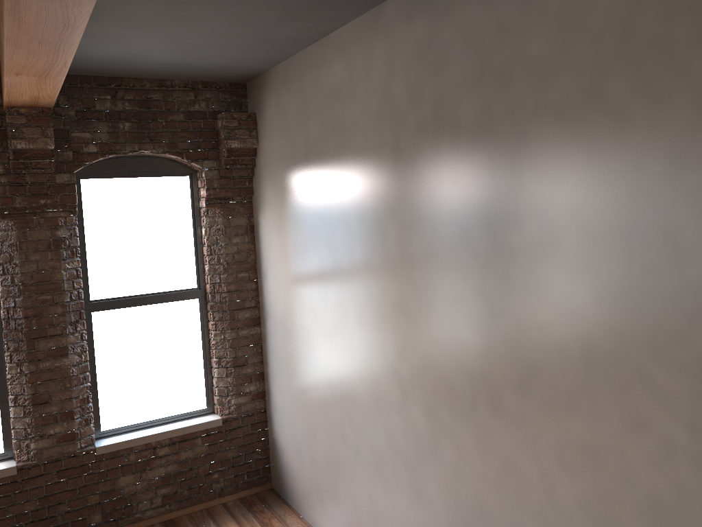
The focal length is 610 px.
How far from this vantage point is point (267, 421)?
16.8 ft

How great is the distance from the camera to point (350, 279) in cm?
370

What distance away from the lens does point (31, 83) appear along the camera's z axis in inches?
132

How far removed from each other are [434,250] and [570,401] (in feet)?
3.15

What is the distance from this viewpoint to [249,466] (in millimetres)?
5062

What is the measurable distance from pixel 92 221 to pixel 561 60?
3676mm

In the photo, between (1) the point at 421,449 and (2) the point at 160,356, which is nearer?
(1) the point at 421,449

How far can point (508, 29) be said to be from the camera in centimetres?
243

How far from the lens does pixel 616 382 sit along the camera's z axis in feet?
6.93

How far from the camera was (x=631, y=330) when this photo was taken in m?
2.05

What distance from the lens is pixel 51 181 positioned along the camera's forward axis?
4218mm

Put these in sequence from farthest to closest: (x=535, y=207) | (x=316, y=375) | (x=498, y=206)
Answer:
(x=316, y=375) > (x=498, y=206) > (x=535, y=207)

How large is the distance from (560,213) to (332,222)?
1.81m

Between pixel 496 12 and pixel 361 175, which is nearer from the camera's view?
pixel 496 12

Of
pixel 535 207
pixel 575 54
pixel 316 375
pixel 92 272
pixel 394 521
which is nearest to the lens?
pixel 575 54

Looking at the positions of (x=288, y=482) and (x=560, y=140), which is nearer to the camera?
(x=560, y=140)

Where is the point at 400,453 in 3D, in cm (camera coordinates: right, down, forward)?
(27, 121, 336)

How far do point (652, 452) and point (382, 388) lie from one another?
1.68 m

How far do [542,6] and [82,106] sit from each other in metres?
3.36

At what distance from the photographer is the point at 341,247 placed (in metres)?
3.77

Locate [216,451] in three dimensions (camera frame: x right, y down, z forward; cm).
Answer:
(-109, 175, 493)

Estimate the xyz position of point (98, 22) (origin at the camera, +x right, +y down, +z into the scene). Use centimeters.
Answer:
(-134, -113, 322)

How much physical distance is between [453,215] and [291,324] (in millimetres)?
2105
